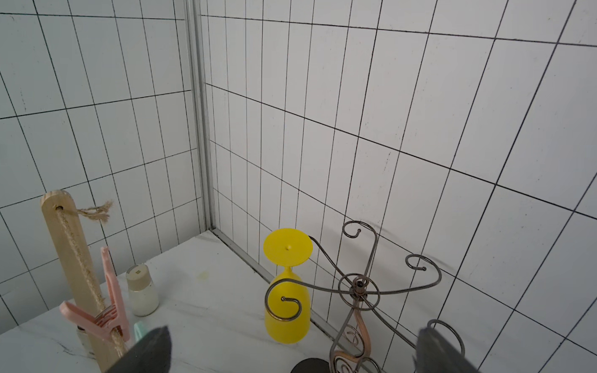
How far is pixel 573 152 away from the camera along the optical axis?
317mm

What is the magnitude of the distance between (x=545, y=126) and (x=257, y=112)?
532 millimetres

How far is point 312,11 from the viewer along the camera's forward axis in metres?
0.49

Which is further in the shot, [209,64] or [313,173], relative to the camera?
[209,64]

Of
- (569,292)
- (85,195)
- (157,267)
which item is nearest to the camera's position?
(569,292)

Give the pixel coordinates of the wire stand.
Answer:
(354, 292)

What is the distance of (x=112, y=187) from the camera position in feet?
2.41

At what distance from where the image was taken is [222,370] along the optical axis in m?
0.60

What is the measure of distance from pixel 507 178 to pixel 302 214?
40.9cm

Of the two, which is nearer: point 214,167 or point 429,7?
point 429,7

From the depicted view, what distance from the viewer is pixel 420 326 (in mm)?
537

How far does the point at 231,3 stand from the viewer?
63.0 centimetres

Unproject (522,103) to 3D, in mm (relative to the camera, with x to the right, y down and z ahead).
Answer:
(260, -90, 333)

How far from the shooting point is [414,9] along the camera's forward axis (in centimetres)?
38.3

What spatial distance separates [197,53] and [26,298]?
0.71 metres

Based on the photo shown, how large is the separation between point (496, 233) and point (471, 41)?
0.24m

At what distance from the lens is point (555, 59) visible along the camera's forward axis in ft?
0.99

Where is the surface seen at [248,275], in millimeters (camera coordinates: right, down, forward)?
(-150, 241, 823)
